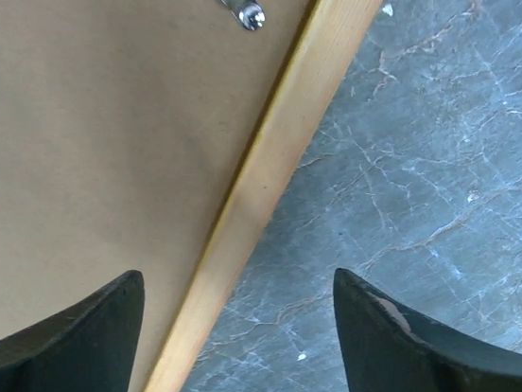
The brown backing board at column 44, row 120 closer than 20 cm to the fingertips? Yes or no?
=> yes
